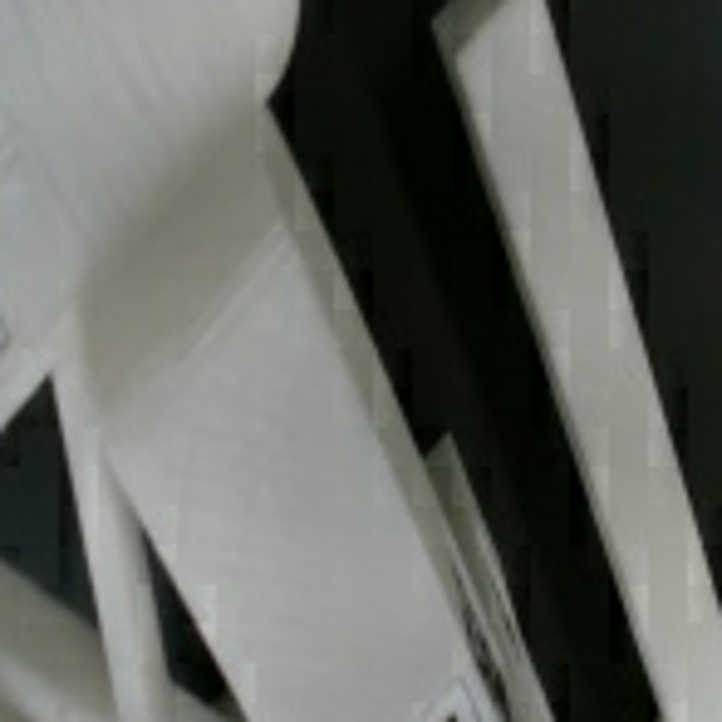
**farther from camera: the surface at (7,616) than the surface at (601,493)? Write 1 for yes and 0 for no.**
0

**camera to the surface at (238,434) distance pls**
10.8 cm

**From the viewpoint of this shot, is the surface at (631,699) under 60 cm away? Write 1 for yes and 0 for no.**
1

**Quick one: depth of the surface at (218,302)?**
10.5 cm

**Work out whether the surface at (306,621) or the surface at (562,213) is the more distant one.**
The surface at (562,213)

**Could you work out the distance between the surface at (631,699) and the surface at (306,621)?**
16.8 cm

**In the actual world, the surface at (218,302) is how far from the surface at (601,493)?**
12.5 cm

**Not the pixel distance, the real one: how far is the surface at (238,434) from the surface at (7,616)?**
4.4 cm

